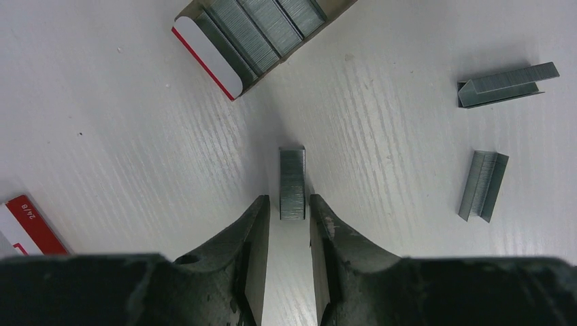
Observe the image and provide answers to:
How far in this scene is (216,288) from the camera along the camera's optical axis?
0.149 feet

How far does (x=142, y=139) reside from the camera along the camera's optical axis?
140 mm

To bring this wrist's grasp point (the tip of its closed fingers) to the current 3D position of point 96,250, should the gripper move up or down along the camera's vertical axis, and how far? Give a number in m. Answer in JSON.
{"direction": "down", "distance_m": 0.028}

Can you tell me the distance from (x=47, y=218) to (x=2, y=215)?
0.65 inches

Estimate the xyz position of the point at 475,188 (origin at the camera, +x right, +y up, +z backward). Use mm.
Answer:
(93, -13, -150)

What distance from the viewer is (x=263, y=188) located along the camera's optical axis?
0.149 metres

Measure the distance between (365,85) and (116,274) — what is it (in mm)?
127

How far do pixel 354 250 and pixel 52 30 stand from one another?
15.3cm

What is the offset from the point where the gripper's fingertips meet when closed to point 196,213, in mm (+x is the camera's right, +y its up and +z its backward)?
(-48, -7, -2)

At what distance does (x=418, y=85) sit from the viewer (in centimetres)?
13.8

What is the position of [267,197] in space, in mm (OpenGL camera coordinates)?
(-12, -16, -139)

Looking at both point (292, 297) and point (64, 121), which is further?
point (292, 297)

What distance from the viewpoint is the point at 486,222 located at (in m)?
0.159

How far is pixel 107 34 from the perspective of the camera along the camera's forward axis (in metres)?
0.127

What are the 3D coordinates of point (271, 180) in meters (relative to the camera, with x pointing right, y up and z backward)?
(-0.011, -0.009, -0.148)

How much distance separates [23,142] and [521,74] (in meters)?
0.232

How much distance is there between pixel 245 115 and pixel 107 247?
4.08 inches

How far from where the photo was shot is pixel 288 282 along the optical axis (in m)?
0.165

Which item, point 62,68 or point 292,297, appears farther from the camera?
point 292,297

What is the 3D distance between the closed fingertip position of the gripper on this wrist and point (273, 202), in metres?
0.009

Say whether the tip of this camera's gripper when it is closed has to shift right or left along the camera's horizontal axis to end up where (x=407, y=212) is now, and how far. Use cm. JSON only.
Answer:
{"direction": "right", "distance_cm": 6.3}

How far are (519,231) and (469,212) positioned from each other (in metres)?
0.037

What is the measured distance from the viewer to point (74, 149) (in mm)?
140

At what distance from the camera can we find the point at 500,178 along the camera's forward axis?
145 millimetres
